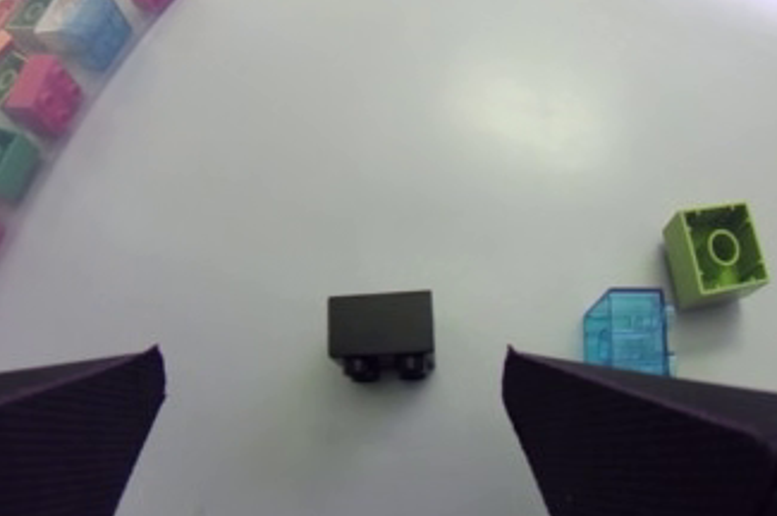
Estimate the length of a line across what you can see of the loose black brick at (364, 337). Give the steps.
Physical size ≈ 3.1 cm
Edge pixels: (327, 340), (432, 334)
Size in the image = √((432 - 327)² + (340 - 334)²) = 105 px
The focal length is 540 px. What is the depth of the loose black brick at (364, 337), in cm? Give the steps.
Distance from the camera = focal length · physical size / size in the image = 540 · 3.1 / 105 = 15.9 cm
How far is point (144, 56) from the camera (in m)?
0.270
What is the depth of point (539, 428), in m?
0.088
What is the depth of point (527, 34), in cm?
22.7
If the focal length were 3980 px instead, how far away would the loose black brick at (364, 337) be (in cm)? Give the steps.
Distance from the camera = focal length · physical size / size in the image = 3980 · 3.1 / 105 = 117.5 cm
